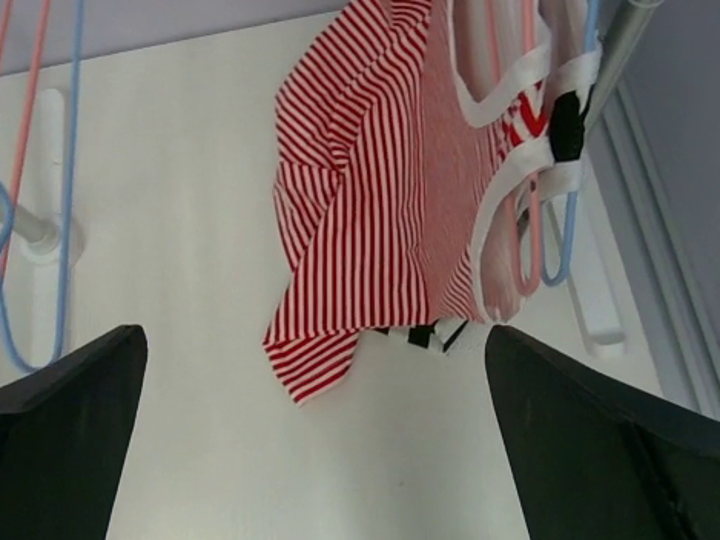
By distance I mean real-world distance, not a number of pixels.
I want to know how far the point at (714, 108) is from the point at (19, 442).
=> Roughly 60 cm
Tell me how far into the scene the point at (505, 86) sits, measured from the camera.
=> Roughly 26 cm
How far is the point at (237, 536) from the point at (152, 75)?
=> Roughly 50 cm
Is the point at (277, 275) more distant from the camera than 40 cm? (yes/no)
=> Yes
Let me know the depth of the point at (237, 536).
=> Roughly 52 cm
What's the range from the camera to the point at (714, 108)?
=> Roughly 54 cm
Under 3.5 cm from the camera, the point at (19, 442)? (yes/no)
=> No
